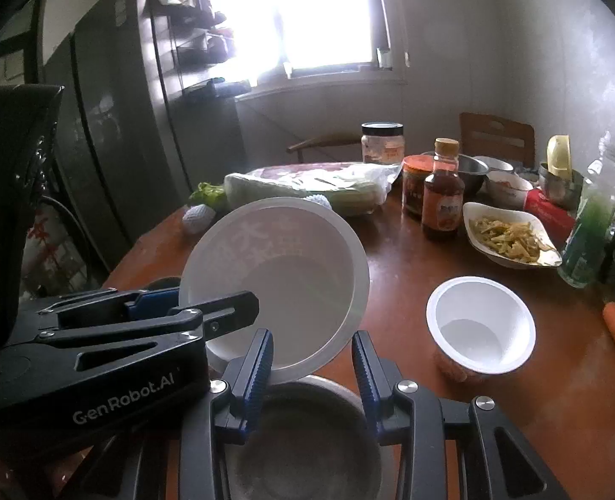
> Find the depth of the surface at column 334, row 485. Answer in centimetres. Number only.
13.5
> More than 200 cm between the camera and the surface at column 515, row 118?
no
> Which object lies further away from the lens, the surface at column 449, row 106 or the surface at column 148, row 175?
surface at column 449, row 106
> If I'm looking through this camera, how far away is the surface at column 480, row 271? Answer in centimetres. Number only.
30.0
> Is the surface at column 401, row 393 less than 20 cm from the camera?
yes
